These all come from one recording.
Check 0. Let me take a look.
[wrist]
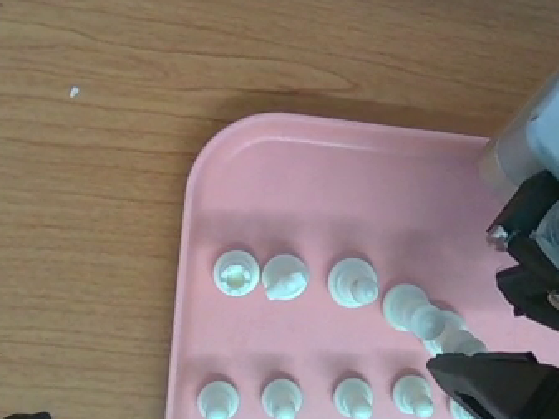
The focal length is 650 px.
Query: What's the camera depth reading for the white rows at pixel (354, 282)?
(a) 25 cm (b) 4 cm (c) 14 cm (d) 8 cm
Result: (a) 25 cm
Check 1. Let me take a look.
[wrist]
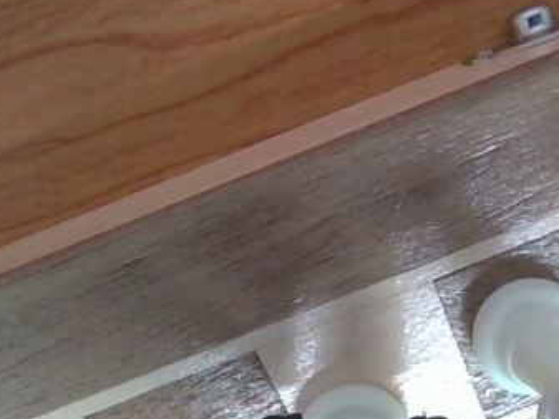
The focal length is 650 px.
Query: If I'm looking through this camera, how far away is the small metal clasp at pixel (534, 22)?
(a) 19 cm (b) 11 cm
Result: (b) 11 cm
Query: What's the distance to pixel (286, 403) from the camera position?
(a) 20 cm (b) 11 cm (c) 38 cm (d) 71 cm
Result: (b) 11 cm
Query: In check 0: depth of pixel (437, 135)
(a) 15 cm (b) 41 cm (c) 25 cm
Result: (c) 25 cm
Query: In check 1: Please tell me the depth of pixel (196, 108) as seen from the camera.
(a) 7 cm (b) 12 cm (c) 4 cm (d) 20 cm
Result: (b) 12 cm
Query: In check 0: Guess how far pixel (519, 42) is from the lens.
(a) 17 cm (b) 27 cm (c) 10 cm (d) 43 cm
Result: (b) 27 cm
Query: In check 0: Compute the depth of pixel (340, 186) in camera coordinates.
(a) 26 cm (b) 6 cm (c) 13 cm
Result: (a) 26 cm
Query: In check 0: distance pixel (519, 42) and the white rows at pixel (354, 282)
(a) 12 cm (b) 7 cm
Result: (a) 12 cm
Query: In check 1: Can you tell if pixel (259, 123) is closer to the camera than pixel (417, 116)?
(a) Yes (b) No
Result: (b) No
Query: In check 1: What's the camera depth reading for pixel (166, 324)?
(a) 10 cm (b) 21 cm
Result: (a) 10 cm
